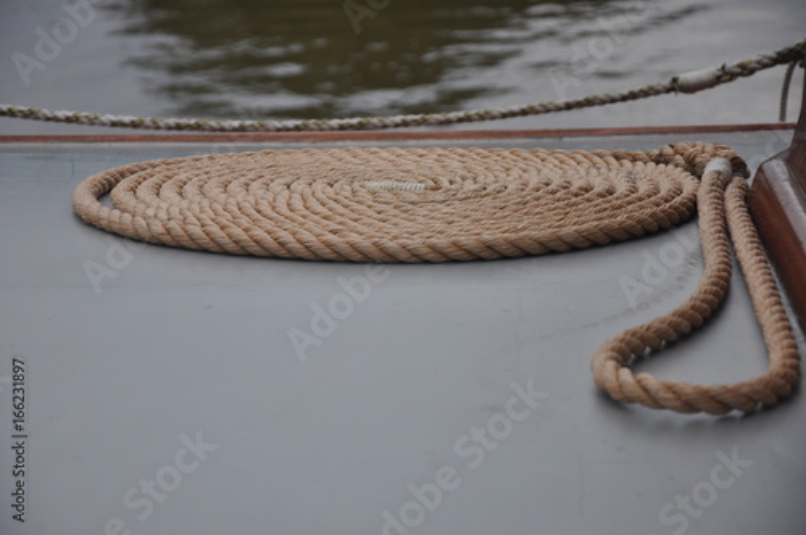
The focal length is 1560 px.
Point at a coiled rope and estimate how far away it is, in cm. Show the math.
Location: (473, 228)
Edge pixels: (92, 176), (769, 273)
Size in the image = √((769 - 92)² + (273 - 176)²) = 684 px
Physical size ≈ 70.0 cm
Depth = focal length × physical size / size in the image = 1560 × 70.0 / 684 = 159.6 cm
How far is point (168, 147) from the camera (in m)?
1.994
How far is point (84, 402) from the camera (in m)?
1.289
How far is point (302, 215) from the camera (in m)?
1.592
